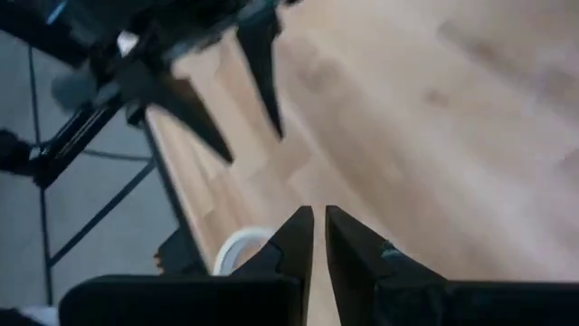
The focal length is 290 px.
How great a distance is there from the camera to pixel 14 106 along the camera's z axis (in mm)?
3022

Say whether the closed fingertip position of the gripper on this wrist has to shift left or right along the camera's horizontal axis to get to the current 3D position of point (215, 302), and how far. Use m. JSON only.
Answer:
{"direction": "left", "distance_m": 0.019}

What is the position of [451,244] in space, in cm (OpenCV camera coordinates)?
(13.7, 6.7, 24.5)

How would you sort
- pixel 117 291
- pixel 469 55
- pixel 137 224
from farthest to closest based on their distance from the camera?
pixel 137 224, pixel 469 55, pixel 117 291

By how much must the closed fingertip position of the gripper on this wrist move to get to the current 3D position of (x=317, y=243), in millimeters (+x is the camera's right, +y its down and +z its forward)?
(18, 62, 190)

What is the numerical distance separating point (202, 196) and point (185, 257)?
79 millimetres

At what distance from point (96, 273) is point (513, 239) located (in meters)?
2.171

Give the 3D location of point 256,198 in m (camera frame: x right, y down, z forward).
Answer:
(-0.039, 0.041, 0.349)

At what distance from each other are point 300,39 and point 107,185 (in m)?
2.077

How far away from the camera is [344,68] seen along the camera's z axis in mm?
342

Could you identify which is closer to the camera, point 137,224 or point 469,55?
point 469,55

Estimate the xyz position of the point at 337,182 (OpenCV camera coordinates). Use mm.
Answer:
(51, 19, 307)

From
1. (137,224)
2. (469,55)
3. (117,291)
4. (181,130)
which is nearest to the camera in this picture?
(117,291)

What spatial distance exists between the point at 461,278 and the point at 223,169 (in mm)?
286

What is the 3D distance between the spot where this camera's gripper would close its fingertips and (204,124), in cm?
12.0

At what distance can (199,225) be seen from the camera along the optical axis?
378 millimetres

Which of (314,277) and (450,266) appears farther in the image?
(314,277)

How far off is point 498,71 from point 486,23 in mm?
56

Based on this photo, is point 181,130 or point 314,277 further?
point 181,130

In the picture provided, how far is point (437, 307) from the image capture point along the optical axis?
0.131ft

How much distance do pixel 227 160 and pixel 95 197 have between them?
2.249 m

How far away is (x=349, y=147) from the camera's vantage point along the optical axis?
12.28 inches

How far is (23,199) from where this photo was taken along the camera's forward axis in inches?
97.81

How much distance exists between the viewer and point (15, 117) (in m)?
2.938

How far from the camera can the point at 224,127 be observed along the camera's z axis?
0.407m

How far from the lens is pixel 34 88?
295.3 cm

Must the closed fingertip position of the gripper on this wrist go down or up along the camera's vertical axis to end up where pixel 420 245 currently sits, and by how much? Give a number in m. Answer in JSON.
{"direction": "down", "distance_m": 0.053}
